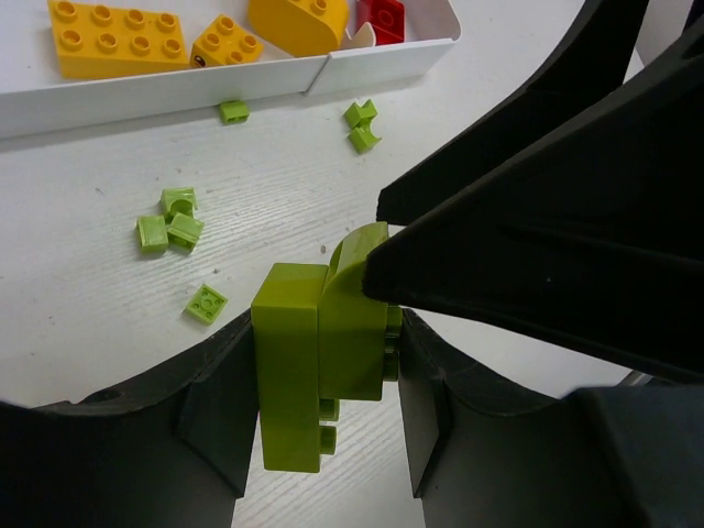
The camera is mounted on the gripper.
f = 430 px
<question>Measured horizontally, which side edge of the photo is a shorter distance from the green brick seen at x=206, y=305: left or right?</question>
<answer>left</answer>
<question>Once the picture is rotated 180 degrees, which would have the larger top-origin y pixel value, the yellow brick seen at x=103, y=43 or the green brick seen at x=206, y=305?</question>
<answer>the yellow brick</answer>
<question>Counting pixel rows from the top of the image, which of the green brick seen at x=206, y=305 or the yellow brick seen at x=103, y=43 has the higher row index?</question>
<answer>the green brick</answer>
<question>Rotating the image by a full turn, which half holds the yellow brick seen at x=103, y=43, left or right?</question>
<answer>left</answer>
